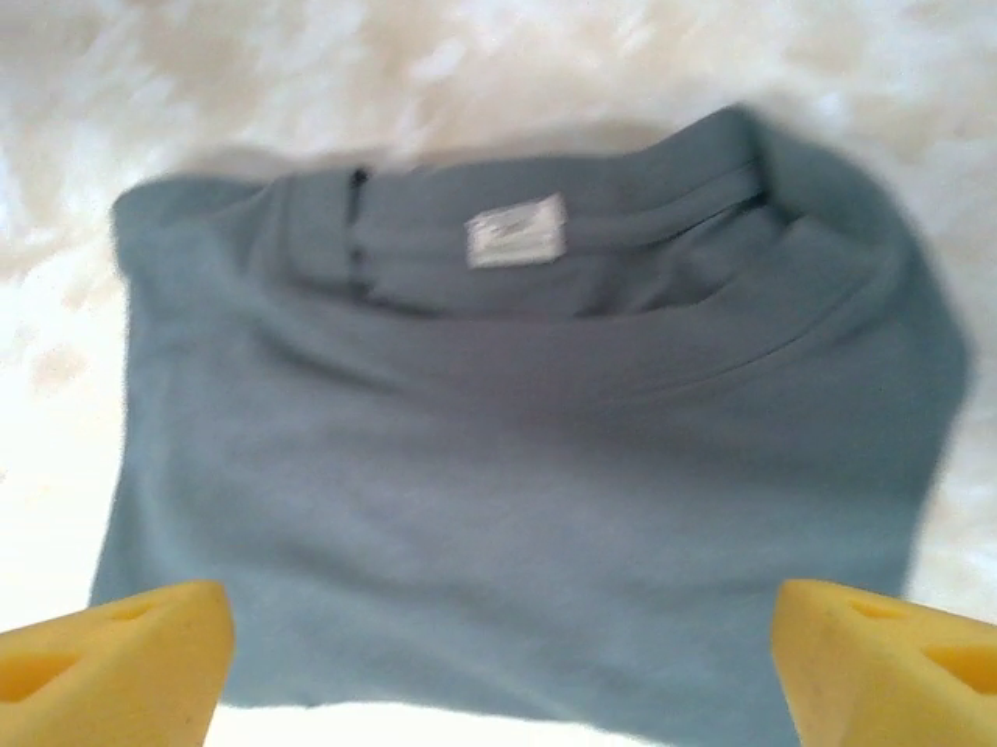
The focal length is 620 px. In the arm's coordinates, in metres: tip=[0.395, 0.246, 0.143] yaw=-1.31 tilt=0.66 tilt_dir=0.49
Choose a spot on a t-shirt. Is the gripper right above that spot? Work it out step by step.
T-shirt: at (500, 431)
Going straight down, the gripper lands at: (549, 559)
Gap right in the image ≈ -0.014 m
Gap up in the image ≈ 0.035 m
Image right, in the arm's axes = (cos(yaw), sin(yaw)) = (cos(-1.31), sin(-1.31)) = (0.258, -0.966)
Image up, in the arm's axes = (-sin(yaw), cos(yaw)) = (0.966, 0.258)
Move = gap right * image right + gap up * image up = -0.014 * (0.258, -0.966) + 0.035 * (0.966, 0.258) = (0.030, 0.023) m
Target = tip + move = (0.395, 0.246) + (0.030, 0.023) = (0.425, 0.269) m
Distance to move = sqrt(0.030^2 + 0.023^2) = 0.038 m
Lined up (within 0.02 m)? 0.038 >= 0.02, so no
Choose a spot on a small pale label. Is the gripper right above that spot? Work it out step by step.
Small pale label: at (521, 234)
Going straight down, the gripper lands at: (549, 559)
Gap right in the image ≈ -0.006 m
Gap up in the image ≈ 0.094 m
Image right, in the arm's axes = (cos(yaw), sin(yaw)) = (cos(-1.31), sin(-1.31)) = (0.258, -0.966)
Image up, in the arm's axes = (-sin(yaw), cos(yaw)) = (0.966, 0.258)
Move = gap right * image right + gap up * image up = -0.006 * (0.258, -0.966) + 0.094 * (0.966, 0.258) = (0.089, 0.030) m
Target = tip + move = (0.395, 0.246) + (0.089, 0.030) = (0.484, 0.276) m
Distance to move = sqrt(0.089^2 + 0.030^2) = 0.094 m
Lined up (within 0.02 m)? 0.094 >= 0.02, so no
